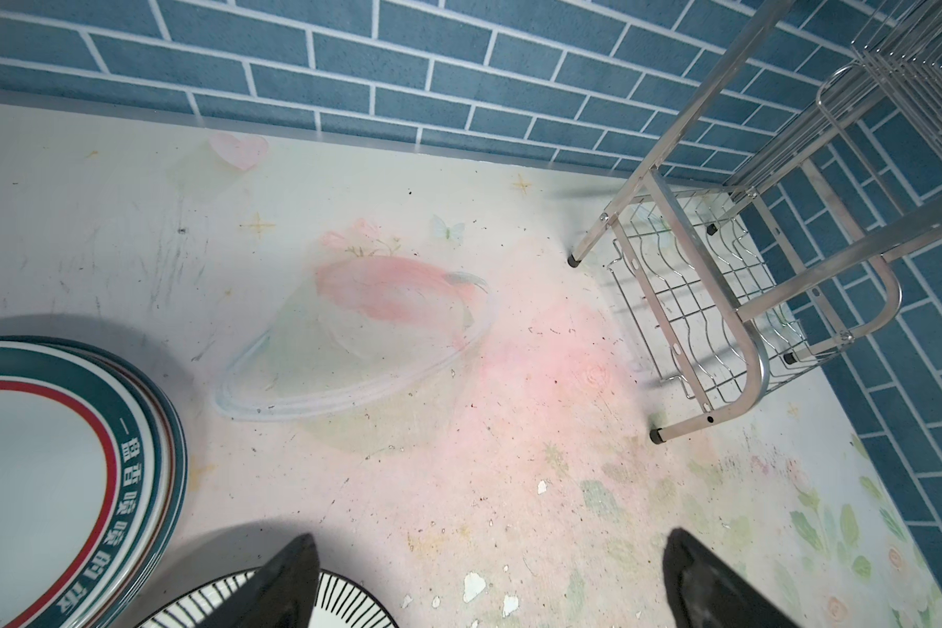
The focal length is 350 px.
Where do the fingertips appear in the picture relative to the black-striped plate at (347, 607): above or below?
above
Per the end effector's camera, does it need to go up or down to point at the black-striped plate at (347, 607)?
down
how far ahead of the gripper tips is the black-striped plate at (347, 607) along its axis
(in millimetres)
73 millimeters
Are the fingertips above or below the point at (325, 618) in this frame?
above
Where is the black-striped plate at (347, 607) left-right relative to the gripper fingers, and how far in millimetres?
98 millimeters left
